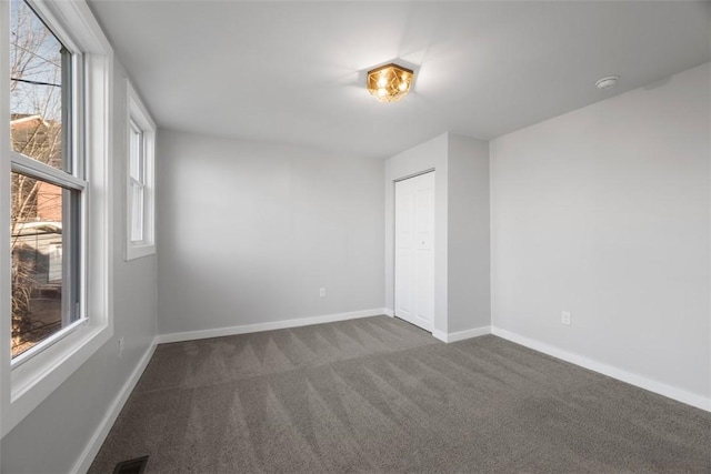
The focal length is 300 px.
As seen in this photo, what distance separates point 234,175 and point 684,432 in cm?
425

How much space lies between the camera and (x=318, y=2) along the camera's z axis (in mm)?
1500

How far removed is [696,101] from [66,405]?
403 centimetres

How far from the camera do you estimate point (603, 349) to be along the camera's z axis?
253cm

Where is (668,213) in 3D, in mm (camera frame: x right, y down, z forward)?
(2270, -169, 2166)

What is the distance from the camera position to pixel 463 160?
338 cm

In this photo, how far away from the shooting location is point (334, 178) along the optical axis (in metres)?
4.07

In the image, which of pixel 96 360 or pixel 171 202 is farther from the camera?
pixel 171 202

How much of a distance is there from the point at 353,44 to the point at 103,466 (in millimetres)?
2651

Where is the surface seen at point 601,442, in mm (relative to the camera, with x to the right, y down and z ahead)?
(1403, 1172, 1702)

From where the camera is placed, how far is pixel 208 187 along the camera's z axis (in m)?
3.42

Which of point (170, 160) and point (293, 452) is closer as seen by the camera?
point (293, 452)

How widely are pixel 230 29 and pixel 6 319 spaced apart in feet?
5.46

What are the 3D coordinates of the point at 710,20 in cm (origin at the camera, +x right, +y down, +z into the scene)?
(190, -116, 160)

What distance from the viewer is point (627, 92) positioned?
2.36 metres

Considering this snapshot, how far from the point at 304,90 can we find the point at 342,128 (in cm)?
86

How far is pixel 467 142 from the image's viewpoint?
134 inches

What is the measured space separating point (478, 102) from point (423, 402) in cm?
244

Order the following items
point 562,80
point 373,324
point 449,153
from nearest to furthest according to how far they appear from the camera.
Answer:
point 562,80
point 449,153
point 373,324

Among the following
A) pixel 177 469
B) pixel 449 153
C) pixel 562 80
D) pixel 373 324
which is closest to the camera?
pixel 177 469

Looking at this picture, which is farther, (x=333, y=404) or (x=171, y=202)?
(x=171, y=202)

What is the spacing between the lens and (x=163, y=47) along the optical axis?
185cm

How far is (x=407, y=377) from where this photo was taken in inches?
96.5
